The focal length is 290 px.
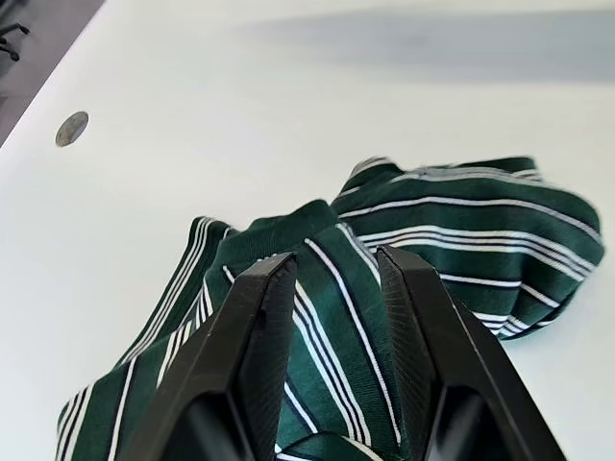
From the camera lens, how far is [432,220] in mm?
157

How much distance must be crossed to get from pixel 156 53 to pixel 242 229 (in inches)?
10.46

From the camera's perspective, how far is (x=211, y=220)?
0.225 metres

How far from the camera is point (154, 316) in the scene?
0.211 m

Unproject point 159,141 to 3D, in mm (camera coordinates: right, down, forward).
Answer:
(-152, -103, 282)

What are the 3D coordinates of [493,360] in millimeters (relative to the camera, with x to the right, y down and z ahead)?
(34, 22, 57)

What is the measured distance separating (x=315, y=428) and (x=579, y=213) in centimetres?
16.9

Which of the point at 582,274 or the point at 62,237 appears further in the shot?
the point at 62,237

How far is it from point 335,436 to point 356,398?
0.023 metres

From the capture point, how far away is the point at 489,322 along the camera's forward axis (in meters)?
0.145

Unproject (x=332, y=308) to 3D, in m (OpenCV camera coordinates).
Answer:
(0.008, 0.031, 0.148)

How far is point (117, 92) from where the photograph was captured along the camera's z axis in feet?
1.061

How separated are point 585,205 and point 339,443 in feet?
0.555

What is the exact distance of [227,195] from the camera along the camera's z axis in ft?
0.773

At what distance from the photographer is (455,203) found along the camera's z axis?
15.6cm

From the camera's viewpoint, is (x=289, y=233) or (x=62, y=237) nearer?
(x=289, y=233)

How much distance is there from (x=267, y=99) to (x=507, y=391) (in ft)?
0.896

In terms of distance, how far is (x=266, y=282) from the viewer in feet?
0.242

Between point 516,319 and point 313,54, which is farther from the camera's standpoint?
point 313,54

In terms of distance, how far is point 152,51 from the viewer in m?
0.332

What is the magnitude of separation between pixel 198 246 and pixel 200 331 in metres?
0.169
